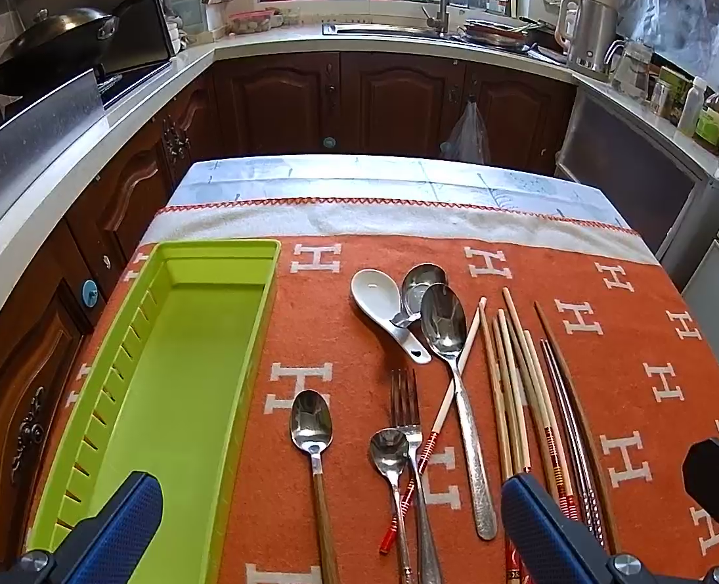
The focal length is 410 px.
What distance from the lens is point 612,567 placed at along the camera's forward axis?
57 mm

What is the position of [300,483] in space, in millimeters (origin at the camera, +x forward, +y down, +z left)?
(232, 120, 37)

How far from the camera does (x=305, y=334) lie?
1.057ft

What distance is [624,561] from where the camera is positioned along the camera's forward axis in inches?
2.26

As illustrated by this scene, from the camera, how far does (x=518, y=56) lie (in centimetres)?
101.4

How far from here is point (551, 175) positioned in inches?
50.06

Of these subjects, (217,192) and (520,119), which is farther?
(520,119)

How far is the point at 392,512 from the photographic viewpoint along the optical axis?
221 millimetres

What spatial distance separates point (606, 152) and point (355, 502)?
1.134 metres

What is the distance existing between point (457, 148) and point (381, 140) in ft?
0.776

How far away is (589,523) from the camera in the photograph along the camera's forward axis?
210mm

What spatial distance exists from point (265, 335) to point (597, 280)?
14.25 inches

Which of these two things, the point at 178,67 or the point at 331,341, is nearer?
the point at 331,341

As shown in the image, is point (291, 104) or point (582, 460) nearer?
point (582, 460)

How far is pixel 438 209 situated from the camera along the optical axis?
470 mm

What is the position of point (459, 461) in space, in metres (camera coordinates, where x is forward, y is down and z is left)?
(0.249, 0.111, -0.070)

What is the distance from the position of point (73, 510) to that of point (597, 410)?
15.67 inches
